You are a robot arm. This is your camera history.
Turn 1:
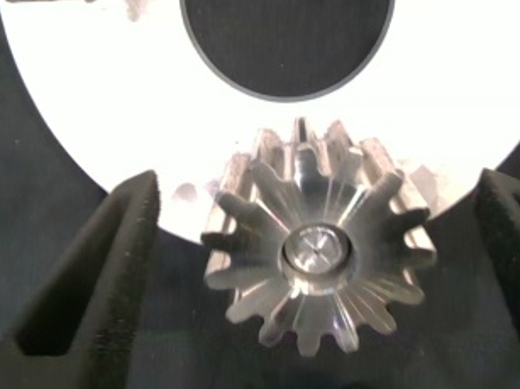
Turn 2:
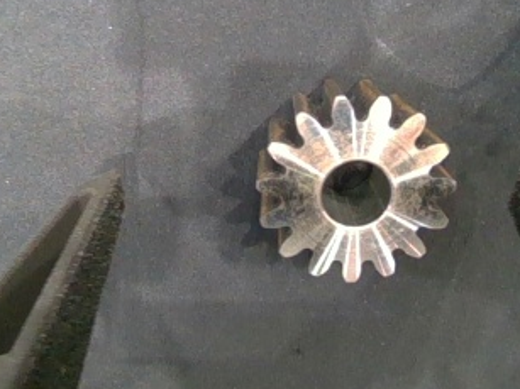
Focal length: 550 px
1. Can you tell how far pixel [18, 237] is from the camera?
147 mm
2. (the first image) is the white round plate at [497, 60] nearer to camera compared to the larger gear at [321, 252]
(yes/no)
No
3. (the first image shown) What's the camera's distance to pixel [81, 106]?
142 mm
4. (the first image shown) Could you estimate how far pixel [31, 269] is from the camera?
166 mm
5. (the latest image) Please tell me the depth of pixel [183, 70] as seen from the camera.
132 mm
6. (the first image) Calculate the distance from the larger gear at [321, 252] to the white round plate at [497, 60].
67 mm
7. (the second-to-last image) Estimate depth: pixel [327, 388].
176 mm
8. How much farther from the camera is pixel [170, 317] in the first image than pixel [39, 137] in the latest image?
32 mm
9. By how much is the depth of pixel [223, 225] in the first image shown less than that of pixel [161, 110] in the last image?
23 mm
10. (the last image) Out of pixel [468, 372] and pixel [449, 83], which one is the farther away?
Pixel [468, 372]
